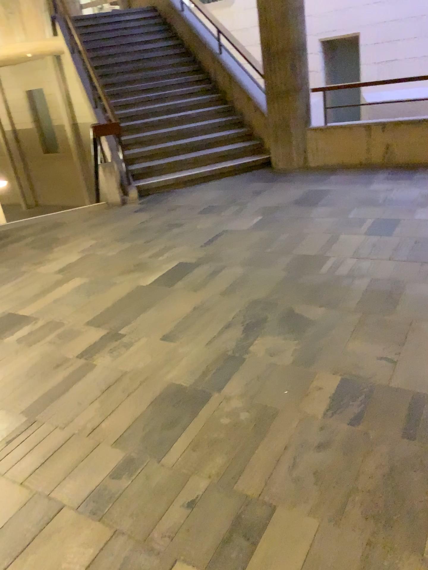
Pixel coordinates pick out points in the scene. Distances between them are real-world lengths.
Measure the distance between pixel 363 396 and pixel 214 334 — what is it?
0.95 metres

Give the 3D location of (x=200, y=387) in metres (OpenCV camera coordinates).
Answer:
(-0.06, 0.52, 2.27)

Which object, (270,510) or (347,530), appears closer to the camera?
(347,530)

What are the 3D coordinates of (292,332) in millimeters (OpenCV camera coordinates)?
(436, 293, 2613)

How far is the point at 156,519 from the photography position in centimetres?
163

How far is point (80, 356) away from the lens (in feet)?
8.86

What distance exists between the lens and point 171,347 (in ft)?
8.69

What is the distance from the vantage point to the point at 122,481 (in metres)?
1.81

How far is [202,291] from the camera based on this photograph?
128 inches

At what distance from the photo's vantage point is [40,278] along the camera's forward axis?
155 inches

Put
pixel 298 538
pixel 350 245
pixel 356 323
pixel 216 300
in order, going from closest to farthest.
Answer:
pixel 298 538
pixel 356 323
pixel 216 300
pixel 350 245

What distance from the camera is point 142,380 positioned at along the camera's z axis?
240 centimetres

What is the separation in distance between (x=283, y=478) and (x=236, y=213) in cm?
330

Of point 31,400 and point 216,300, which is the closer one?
point 31,400

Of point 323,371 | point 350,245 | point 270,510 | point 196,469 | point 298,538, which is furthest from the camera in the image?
point 350,245

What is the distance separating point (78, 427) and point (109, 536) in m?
0.63

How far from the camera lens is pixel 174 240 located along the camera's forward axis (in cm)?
428

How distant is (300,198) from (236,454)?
350 cm

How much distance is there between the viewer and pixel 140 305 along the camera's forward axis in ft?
10.5

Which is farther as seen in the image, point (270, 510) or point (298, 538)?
point (270, 510)

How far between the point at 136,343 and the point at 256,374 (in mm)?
801

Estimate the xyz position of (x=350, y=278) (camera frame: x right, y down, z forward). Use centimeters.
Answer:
(90, 0, 311)

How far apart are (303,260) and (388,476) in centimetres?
201
